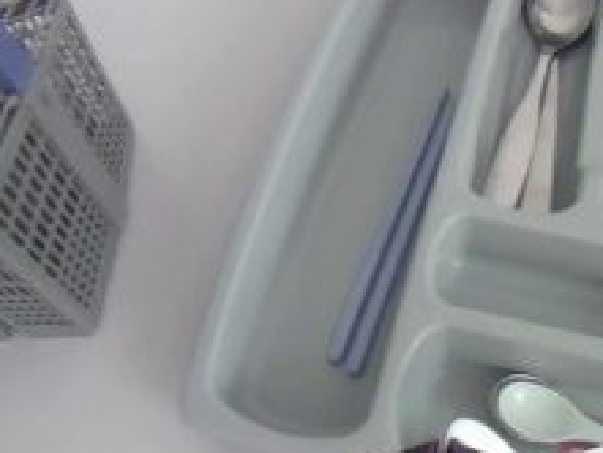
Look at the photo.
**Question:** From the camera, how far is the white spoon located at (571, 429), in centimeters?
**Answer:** Approximately 23.8 cm.

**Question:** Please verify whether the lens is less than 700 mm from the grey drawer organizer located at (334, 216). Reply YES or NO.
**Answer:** YES.

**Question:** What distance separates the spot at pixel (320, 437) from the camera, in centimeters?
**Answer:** Approximately 23.7 cm.

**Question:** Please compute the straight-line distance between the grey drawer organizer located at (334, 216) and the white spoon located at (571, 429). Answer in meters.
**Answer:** Approximately 0.161 m.

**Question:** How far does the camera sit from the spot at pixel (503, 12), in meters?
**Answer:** Approximately 0.312 m.

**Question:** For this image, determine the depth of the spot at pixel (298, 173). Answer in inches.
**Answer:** Approximately 12.4 in.

